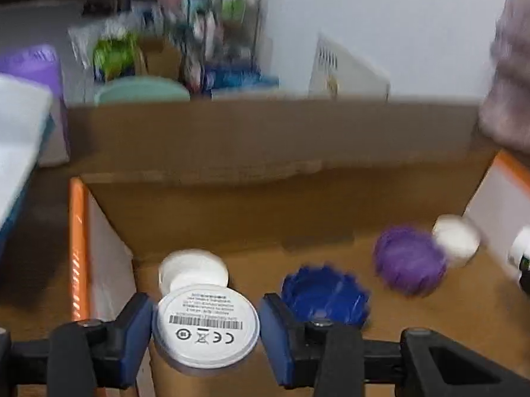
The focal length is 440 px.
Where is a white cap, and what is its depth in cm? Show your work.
Position in the image: (192, 265)
Opposite edges: (158, 275), (226, 265)
Apparent span = sqrt((226 - 158)**2 + (275 - 265)**2) = 69 px
True span ~ 4.1 cm
Distance from the camera = focal length * true span / apparent span = 440 * 4.1 / 69 = 26.1 cm
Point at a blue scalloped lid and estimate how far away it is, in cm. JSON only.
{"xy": [326, 298], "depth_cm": 24.8}
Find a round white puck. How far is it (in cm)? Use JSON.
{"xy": [207, 330], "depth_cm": 13.6}
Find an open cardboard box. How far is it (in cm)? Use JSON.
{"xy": [270, 179], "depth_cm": 27.1}
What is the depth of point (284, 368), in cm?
9.9
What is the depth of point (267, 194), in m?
0.28
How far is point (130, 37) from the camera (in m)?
2.38
